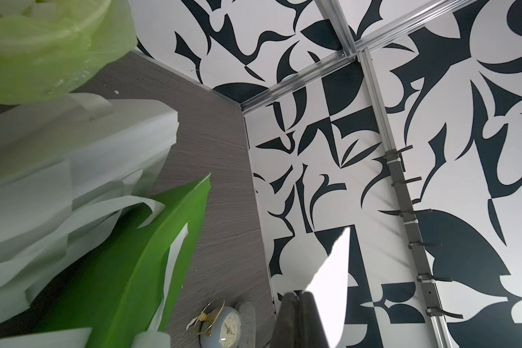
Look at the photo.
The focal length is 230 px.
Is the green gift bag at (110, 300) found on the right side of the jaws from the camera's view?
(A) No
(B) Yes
A
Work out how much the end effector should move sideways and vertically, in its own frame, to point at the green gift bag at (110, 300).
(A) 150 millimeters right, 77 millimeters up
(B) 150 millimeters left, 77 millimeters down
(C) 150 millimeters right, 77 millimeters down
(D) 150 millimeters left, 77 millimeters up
B
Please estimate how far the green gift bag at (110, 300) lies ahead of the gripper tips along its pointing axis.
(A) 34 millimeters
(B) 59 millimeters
B
